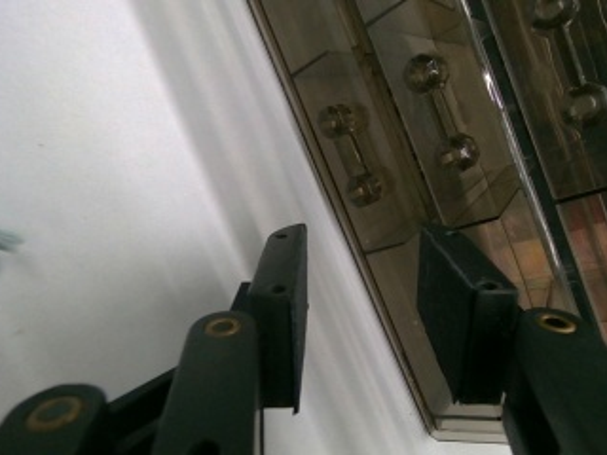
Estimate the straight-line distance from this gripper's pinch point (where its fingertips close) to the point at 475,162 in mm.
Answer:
46

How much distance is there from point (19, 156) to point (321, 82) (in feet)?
0.304

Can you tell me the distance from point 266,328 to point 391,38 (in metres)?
0.099

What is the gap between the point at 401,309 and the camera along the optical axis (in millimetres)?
154

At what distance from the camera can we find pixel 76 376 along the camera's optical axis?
3.33 inches

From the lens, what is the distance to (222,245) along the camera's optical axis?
11.8cm

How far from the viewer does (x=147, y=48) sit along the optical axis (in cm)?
11.4

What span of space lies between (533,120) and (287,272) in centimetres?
8.3

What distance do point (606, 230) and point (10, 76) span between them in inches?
5.84

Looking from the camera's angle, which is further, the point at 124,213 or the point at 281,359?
the point at 124,213

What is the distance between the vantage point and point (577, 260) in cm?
11.4

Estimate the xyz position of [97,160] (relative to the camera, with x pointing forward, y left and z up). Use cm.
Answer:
(9.8, 4.7, 1.6)

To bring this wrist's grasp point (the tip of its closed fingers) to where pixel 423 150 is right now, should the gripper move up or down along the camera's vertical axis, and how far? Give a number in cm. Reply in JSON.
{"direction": "up", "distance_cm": 3.0}

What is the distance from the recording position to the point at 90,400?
5.4 centimetres

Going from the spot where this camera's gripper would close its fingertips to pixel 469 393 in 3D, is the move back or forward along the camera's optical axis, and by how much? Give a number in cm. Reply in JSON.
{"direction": "back", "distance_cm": 4.0}

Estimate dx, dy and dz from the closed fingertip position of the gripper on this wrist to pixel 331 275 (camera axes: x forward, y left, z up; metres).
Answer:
(0.037, 0.005, -0.011)

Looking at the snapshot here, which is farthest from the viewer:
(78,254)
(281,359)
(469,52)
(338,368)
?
(338,368)

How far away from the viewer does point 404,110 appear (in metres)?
0.128

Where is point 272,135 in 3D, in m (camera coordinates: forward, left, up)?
(0.143, 0.011, 0.032)

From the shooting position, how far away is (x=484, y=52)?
11.0 centimetres

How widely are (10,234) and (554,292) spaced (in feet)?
0.457

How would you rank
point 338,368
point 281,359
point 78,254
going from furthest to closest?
1. point 338,368
2. point 78,254
3. point 281,359

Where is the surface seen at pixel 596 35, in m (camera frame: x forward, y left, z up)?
(0.095, -0.071, 0.046)

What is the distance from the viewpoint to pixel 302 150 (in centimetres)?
15.3

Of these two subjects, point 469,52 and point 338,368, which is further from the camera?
point 338,368

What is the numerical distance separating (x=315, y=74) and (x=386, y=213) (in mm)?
54

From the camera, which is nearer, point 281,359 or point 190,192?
point 281,359
